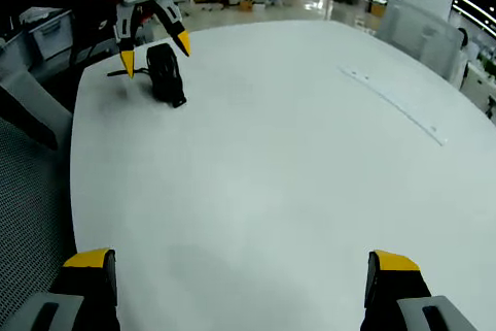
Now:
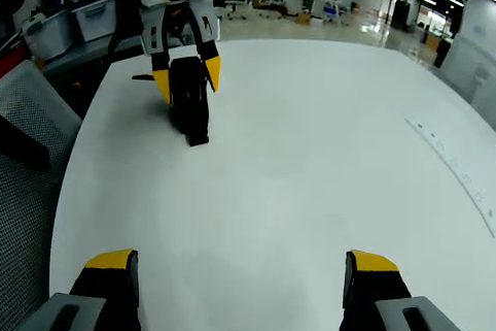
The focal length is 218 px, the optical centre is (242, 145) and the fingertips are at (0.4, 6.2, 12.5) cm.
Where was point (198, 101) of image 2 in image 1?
[172, 76]
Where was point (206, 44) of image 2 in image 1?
[175, 24]
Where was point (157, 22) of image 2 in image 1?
[128, 15]
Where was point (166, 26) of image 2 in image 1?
[134, 19]
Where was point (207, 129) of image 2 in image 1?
[183, 93]
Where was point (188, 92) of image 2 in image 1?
[165, 64]
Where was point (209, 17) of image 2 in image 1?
[171, 6]
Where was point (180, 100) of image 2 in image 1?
[160, 77]
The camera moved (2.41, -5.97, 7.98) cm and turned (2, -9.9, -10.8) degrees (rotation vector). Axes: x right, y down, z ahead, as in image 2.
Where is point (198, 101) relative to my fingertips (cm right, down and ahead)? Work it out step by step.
In image 1: (172, 76)
Lens distortion: too large to triangulate
Depth ~ 26.4 cm
Right of the camera ~ -5.5 cm
Down from the camera ~ -5.5 cm
From the fingertips = (right, down, depth) - fingertips = (-5.5, -5.5, 26.4) - (0.4, 6.2, 12.5) = (-5.9, -11.7, 13.9) cm
If I closed now, would that point be between the fingertips? no
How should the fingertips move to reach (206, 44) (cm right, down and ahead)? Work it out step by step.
In image 1: (175, 24)
Lens distortion: too large to triangulate
Depth ~ 25.3 cm
Right of the camera ~ -4.6 cm
Down from the camera ~ -12.8 cm
From the fingertips = (right, down, depth) - fingertips = (-4.6, -12.8, 25.3) - (0.4, 6.2, 12.5) = (-5.0, -19.0, 12.8) cm
If I closed now, would that point be between the fingertips? no
